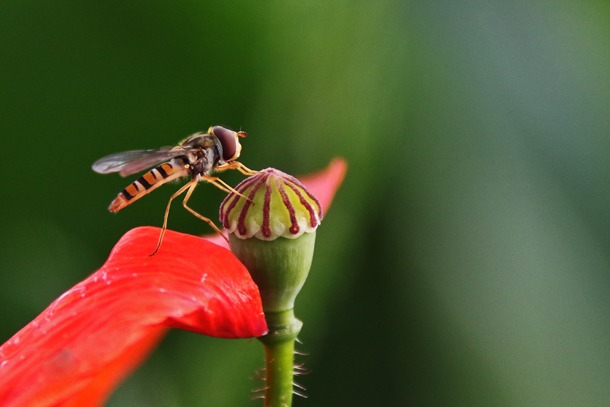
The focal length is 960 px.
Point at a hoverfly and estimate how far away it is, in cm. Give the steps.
Pixel: (177, 167)
Opposite edges: (95, 171), (240, 151)
Size in the image = sqrt((240 - 95)^2 + (171 - 151)^2) = 146 px
True size ≈ 1.1 cm
Depth = focal length * true size / size in the image = 960 * 1.1 / 146 = 7.2 cm
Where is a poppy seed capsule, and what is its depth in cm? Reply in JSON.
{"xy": [272, 234], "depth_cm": 6.2}
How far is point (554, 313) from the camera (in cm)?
9.9
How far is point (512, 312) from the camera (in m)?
0.10
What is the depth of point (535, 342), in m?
0.10
